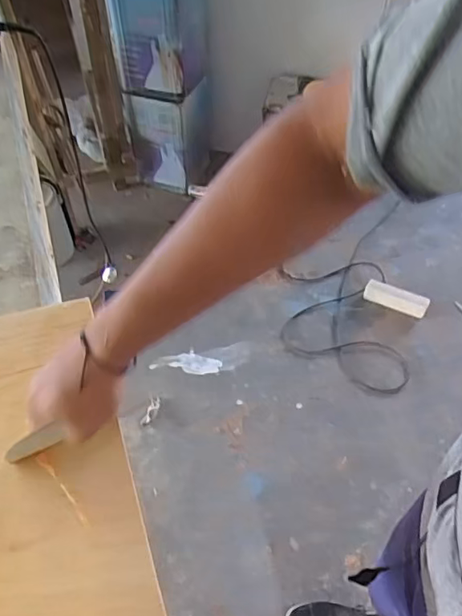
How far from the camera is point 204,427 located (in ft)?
4.833

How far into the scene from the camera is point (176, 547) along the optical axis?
1215mm

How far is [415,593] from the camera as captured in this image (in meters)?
0.548

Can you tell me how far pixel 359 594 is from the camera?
45.17 inches

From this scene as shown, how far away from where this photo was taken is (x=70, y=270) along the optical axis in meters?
1.886

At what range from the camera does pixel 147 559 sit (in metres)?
0.449

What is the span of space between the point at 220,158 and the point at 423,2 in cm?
194.1

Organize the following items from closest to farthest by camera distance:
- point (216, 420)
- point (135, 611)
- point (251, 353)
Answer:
point (135, 611) < point (216, 420) < point (251, 353)

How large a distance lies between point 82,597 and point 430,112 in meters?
0.440

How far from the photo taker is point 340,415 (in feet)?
4.898

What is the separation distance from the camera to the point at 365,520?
127.6 cm

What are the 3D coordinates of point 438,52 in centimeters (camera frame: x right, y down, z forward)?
(9.2, -11.0, 26.5)

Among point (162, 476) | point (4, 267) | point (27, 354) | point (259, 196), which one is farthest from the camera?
point (162, 476)

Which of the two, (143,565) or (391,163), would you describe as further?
(143,565)

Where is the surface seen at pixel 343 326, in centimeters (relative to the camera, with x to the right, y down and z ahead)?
(36.2, 7.6, 172.9)

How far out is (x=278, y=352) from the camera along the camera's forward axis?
1.669m

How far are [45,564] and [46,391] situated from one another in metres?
0.172

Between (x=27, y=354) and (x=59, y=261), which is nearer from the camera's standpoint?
(x=27, y=354)

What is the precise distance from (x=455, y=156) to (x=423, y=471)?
127.4cm

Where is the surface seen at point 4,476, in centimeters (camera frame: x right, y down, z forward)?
(-22.8, 17.0, 49.6)

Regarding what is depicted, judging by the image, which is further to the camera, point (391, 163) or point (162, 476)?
point (162, 476)

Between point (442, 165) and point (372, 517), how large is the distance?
1.187 meters

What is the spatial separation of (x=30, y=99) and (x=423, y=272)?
1.299m
